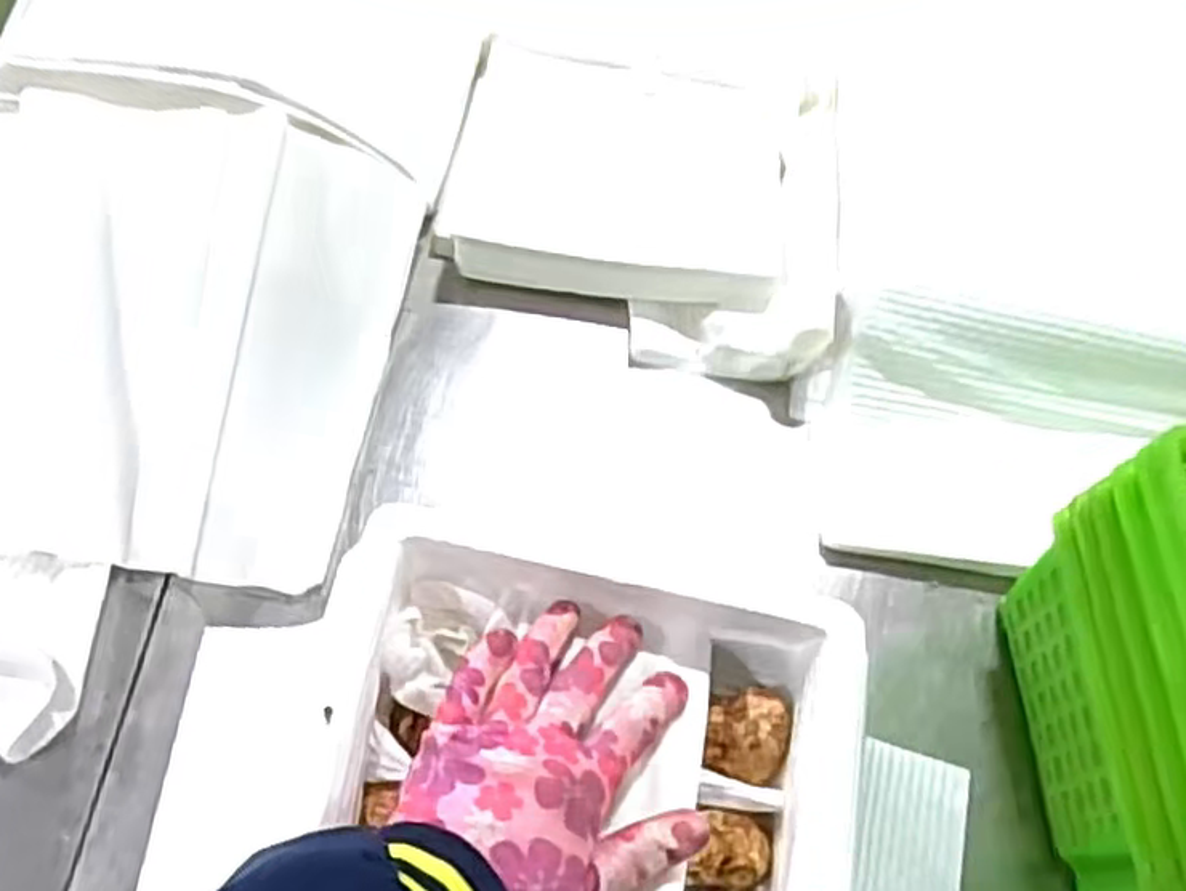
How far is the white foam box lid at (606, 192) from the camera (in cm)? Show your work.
Endpoints: (447, 165), (780, 226)
Real size ≈ 23.0 cm
Size in the image = sqrt((780 - 447)^2 + (226 - 165)^2) = 339 px
Focal length ≈ 1000 px
Depth = focal length * real size / size in the image = 1000 * 23.0 / 339 = 67.8 cm
